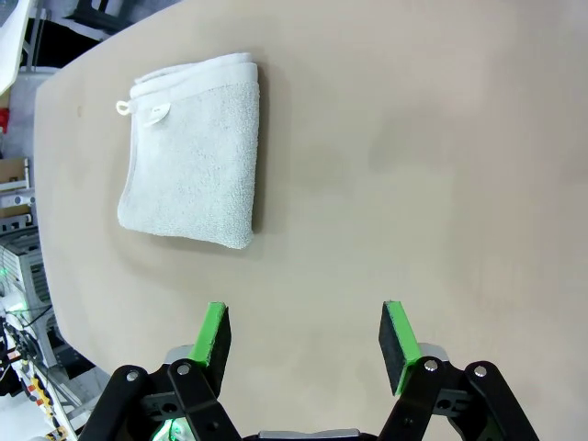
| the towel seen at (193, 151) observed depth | 32 centimetres. |
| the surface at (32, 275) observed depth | 121 centimetres. |
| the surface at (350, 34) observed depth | 24 centimetres. |
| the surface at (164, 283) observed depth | 40 centimetres. |
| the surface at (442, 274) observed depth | 25 centimetres. |
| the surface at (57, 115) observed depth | 49 centimetres. |
